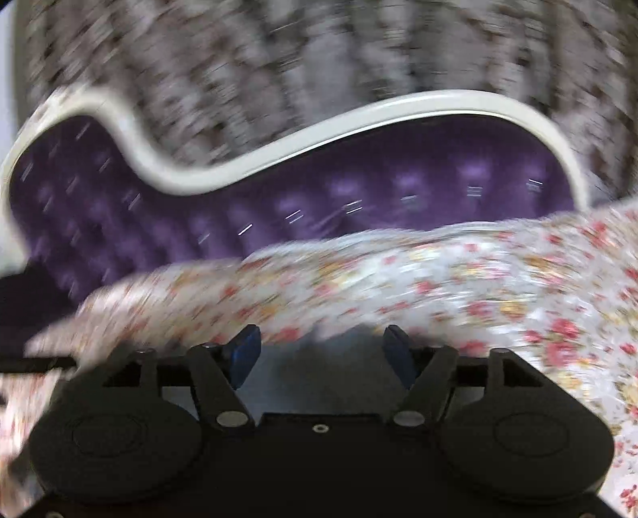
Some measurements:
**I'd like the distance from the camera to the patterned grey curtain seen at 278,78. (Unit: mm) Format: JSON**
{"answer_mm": 406}

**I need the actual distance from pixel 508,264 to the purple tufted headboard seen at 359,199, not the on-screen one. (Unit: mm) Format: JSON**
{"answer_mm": 224}

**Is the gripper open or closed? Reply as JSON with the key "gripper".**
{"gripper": "open"}

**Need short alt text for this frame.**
Wrist-camera view of a robot gripper over flowered bedding.

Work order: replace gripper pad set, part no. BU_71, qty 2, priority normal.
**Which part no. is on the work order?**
BU_71

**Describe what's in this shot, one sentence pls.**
A black gripper is in front of crumpled floral fabric, with a curved, tufted piece of furniture and a patterned backdrop behind it.

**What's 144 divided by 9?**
144 divided by 9 is 16.

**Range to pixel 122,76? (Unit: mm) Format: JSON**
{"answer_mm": 474}

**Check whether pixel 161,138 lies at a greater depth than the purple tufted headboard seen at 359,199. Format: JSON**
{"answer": true}

